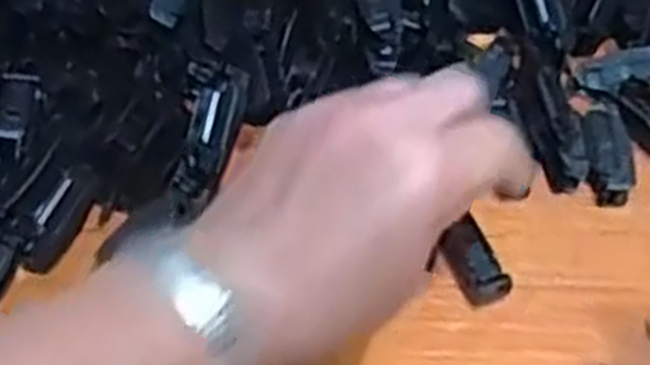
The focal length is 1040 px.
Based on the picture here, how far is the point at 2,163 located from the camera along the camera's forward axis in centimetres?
42.6

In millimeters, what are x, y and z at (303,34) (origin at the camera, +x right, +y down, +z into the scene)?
(-10, -68, 477)

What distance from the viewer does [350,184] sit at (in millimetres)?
336

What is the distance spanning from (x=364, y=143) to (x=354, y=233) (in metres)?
0.032

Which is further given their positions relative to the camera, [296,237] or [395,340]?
[395,340]

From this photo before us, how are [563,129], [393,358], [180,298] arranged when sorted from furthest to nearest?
[563,129] → [393,358] → [180,298]

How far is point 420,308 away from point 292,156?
0.127 m

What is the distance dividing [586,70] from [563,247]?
9.4cm

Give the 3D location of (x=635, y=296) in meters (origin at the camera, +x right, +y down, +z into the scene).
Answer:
(0.127, 0.047, 0.437)

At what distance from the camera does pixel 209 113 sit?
450 millimetres

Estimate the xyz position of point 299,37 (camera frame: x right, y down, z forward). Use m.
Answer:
(-0.012, -0.067, 0.477)

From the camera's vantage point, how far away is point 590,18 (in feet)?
1.640

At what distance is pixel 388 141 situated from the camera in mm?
341

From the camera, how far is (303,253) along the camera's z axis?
1.069ft

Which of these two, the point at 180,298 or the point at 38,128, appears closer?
the point at 180,298

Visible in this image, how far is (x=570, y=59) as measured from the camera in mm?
507

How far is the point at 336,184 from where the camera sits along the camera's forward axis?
336 mm

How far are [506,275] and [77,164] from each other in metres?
0.191

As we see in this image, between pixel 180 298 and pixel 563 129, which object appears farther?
pixel 563 129

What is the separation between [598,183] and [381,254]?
0.556 feet

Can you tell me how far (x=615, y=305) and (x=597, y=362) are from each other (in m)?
0.026

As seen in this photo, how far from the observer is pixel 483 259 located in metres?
0.439

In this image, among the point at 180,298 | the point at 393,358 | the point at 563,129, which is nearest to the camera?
the point at 180,298
